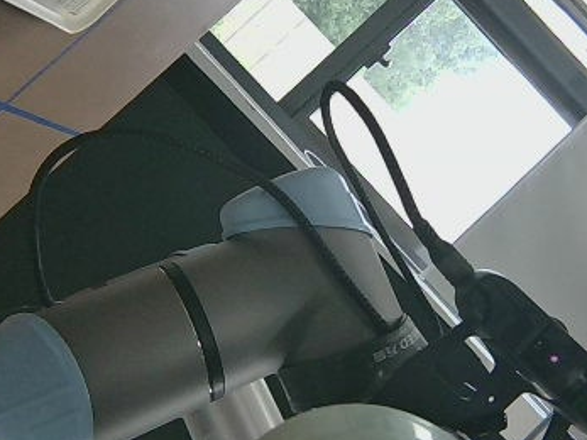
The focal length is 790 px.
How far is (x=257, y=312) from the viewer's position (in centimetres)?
44.7

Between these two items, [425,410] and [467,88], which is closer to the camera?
[425,410]

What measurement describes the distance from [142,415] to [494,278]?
196mm

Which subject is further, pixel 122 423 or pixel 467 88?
pixel 467 88

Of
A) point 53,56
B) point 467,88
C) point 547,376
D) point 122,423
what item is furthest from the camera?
point 467,88

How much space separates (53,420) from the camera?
1.282 feet

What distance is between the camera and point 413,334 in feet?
1.561

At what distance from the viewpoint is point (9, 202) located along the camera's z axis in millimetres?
1325

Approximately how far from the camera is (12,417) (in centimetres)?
38.7

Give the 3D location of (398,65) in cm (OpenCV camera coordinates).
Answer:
(37.2, -55.0, 275.7)

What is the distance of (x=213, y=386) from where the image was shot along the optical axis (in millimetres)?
441

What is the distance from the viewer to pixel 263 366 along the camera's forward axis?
456 mm

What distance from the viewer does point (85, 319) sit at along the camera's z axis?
1.359ft

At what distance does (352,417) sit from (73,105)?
0.949 m

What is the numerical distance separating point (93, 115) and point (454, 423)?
1016 mm

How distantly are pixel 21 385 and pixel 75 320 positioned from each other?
0.040 meters

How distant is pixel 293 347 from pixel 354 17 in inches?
96.37

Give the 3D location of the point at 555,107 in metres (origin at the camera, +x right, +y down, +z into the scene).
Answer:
(0.913, -0.391, 2.685)

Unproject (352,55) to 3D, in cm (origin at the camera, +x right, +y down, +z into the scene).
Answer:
(20.9, -58.3, 274.9)

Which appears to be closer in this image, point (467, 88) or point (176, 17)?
point (176, 17)

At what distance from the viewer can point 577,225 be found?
247.5 cm

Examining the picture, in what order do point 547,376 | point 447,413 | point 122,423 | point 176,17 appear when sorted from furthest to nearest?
1. point 176,17
2. point 122,423
3. point 447,413
4. point 547,376

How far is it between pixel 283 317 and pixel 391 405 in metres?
0.089
